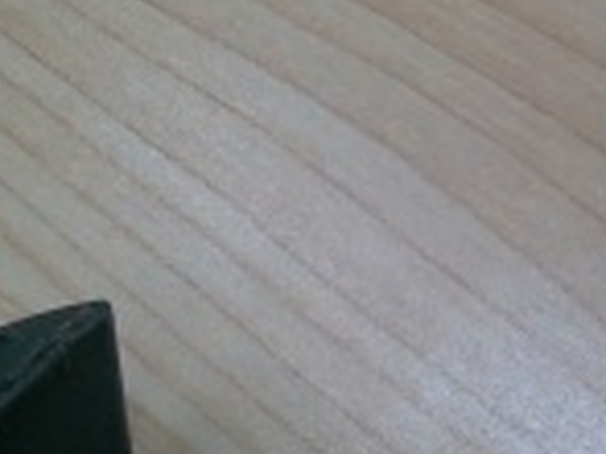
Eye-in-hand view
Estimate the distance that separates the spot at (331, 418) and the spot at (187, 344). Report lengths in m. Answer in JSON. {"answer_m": 0.020}
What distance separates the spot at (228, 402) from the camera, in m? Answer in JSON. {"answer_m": 0.104}
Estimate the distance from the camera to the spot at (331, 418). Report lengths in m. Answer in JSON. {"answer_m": 0.100}
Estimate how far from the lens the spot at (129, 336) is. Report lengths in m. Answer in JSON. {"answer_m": 0.110}
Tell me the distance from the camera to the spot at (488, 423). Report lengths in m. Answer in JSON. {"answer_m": 0.097}
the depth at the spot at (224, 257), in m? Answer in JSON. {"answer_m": 0.113}
